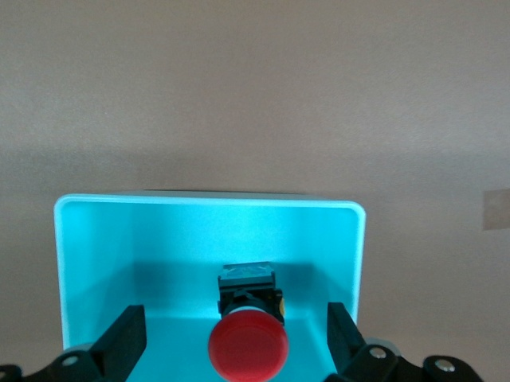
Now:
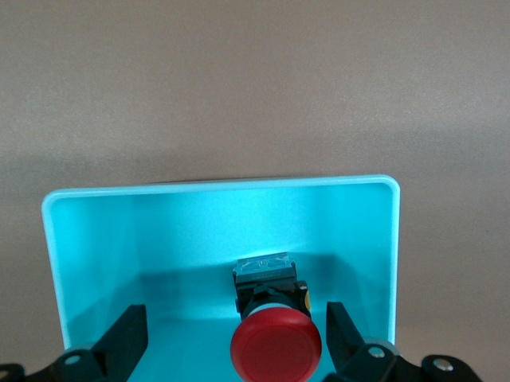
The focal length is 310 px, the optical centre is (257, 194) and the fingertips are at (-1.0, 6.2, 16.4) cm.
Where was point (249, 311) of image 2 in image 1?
[228, 312]
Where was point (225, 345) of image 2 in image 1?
[205, 342]
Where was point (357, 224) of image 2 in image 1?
[331, 240]
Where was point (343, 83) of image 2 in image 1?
[330, 113]
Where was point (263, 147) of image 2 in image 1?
[254, 165]
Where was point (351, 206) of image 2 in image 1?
[327, 225]
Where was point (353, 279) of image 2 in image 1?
[325, 288]
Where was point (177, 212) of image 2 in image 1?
[173, 218]
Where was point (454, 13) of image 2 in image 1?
[432, 59]
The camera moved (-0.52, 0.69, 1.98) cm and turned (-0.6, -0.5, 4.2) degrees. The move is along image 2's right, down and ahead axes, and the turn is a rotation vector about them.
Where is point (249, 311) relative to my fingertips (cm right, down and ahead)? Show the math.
Match in image 1: (228, 312)
Lens distortion: small
Corrected for the turn = (228, 312) rotated by (0.6, 0.5, -4.2) degrees = (239, 310)
Parallax in x = 239 − 249 = -10 px
Pixels from centre = 239 − 257 = -18 px
Depth = (focal length × move right − pixels from centre × move ahead) / parallax = (310 × (-0.52) − (-18) × 1.98) / (-10) = (-161.2 − (-35.64)) / (-10) = -125.56 / (-10) = 12.6 cm
Right of the camera = (x − centre x) × depth / focal length = (249 − 257) × 12.6 / 310 = -0.3 cm
Down from the camera = (y − centre y) × depth / focal length = (311 − 194) × 12.6 / 310 = 4.8 cm
Offset = (right, down, depth) − fingertips = (-0.3, 4.8, 12.6) − (-1.0, 6.2, 16.4) = (0.7, -1.4, -3.8) cm
If I closed now, would that point be between the fingertips? maybe
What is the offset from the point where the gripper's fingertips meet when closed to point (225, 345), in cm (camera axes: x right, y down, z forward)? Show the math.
Match in image 1: (205, 342)
Lens distortion: small
Corrected for the turn = (205, 342) rotated by (0.6, 0.5, -4.2) degrees = (219, 341)
Parallax in x = 219 − 225 = -6 px, too small to triangulate
Depth by eye ≈ 18.3 cm
Right of the camera = (x − centre x) × depth / focal length = (225 − 257) × 18.3 / 310 = -1.9 cm
Down from the camera = (y − centre y) × depth / focal length = (345 − 194) × 18.3 / 310 = 8.9 cm
Offset = (right, down, depth) − fingertips = (-1.9, 8.9, 18.3) − (-1.0, 6.2, 16.4) = (-0.9, 2.7, 1.9) cm
If I closed now, would that point be between the fingertips? no
